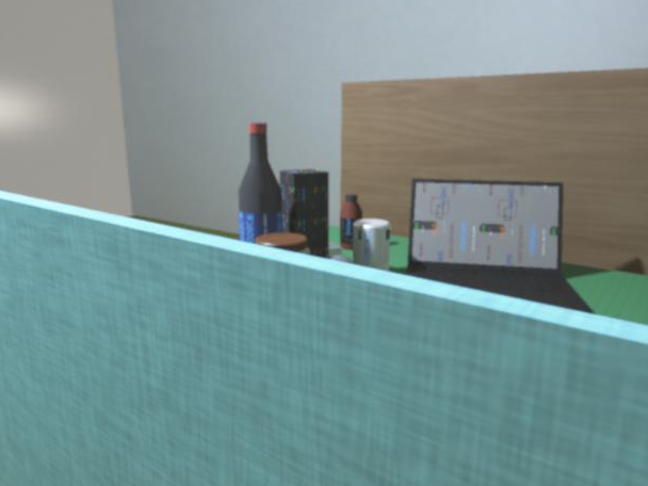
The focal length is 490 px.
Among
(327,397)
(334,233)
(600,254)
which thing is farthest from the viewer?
(334,233)

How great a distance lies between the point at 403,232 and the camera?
1428 mm

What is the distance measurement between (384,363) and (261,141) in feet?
2.11

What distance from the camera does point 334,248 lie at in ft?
3.62

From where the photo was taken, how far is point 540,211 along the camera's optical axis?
1.00 m

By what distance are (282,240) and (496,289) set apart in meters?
0.40

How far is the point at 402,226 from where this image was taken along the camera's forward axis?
1426 millimetres

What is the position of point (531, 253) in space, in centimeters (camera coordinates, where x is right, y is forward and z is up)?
(42.0, 99.7, -2.1)

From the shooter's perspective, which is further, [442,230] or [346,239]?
[346,239]

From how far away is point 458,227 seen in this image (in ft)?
3.38

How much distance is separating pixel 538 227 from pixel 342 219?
438mm

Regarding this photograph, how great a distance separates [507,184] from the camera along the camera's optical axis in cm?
102.4

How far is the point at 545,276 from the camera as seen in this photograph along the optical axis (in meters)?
0.96

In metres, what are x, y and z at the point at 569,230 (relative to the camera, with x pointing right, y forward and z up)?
(0.578, 1.157, 0.029)

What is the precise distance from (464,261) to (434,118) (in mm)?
466

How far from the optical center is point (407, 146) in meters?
1.37

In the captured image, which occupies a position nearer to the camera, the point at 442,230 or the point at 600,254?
the point at 442,230
